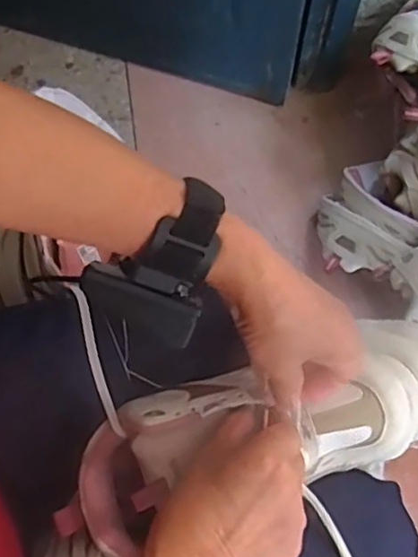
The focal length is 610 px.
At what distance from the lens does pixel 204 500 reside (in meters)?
0.35

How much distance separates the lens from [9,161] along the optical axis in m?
0.28

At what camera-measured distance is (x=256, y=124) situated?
105.6 centimetres

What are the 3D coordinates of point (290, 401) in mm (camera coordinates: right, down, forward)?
(52, 78, 405)

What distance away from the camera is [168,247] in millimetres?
314

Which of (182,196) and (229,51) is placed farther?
(229,51)

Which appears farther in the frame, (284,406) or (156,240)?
(284,406)

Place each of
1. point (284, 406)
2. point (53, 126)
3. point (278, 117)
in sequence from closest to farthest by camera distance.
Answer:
point (53, 126), point (284, 406), point (278, 117)

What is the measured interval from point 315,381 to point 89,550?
0.631 ft

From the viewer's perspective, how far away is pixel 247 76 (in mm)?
1002

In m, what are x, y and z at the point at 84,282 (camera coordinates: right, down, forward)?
(-0.070, 0.002, 0.352)

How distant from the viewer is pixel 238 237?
1.054 ft

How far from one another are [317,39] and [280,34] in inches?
3.57

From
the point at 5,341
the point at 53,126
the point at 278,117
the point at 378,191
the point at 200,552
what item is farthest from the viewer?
the point at 278,117

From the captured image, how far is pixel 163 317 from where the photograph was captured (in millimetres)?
355

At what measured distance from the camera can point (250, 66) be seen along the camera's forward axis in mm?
978

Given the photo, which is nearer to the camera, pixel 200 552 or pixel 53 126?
pixel 53 126

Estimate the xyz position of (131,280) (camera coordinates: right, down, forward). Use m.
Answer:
(-0.043, 0.001, 0.341)

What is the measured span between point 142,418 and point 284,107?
77.7 cm

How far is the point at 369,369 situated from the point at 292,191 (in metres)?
0.62

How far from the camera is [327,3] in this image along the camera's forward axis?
0.88 m

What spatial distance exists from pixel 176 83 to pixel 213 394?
0.78 meters

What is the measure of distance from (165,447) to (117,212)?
0.584 feet
